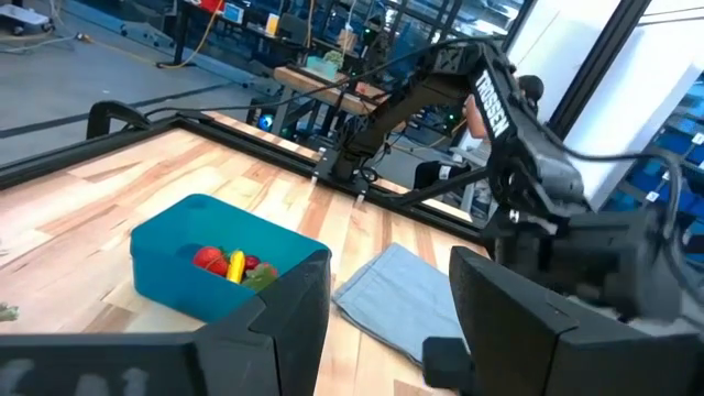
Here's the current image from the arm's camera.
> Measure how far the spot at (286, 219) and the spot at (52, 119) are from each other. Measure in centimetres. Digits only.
244
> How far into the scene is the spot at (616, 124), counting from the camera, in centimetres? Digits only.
404
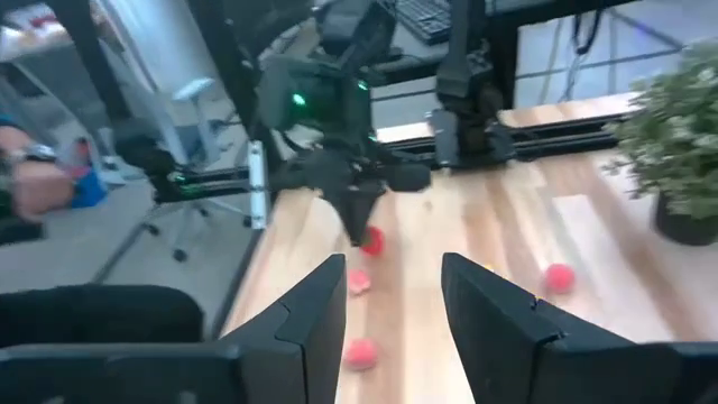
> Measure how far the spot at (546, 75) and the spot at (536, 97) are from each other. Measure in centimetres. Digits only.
33
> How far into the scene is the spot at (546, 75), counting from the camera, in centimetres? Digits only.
248
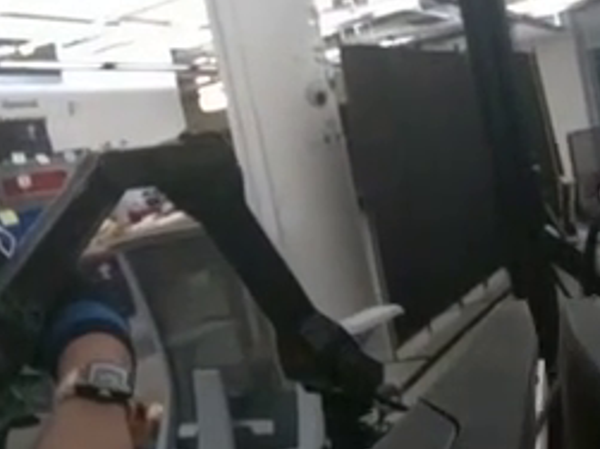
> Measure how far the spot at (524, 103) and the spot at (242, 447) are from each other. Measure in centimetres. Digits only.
149
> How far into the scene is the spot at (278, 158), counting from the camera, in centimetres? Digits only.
444
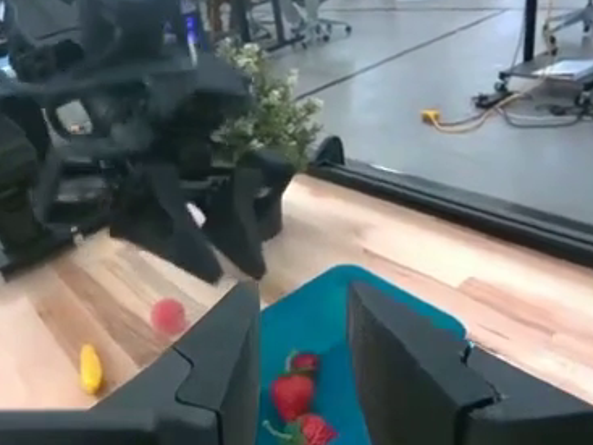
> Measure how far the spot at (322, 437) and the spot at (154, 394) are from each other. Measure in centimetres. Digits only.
32
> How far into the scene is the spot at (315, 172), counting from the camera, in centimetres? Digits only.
76
